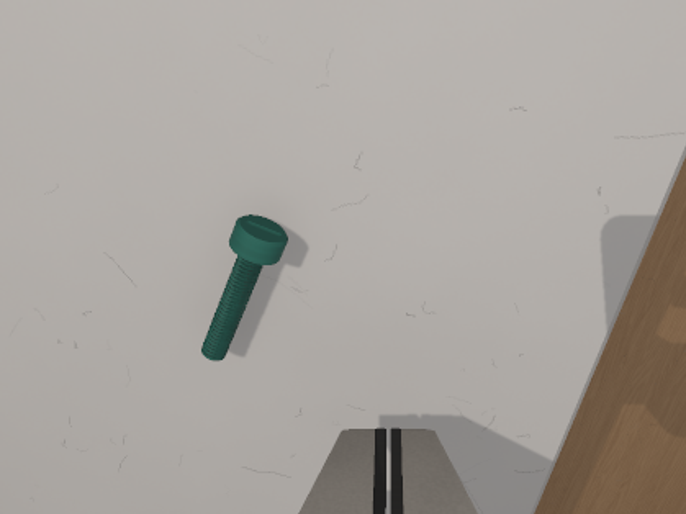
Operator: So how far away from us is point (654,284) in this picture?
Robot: Approx. 0.923 m.
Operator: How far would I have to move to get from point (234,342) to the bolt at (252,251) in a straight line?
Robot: Approx. 0.034 m.
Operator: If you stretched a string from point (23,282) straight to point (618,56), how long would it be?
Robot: Approx. 0.137 m.
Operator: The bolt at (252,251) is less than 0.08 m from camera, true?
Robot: No.
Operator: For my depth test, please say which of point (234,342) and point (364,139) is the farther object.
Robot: Point (234,342).
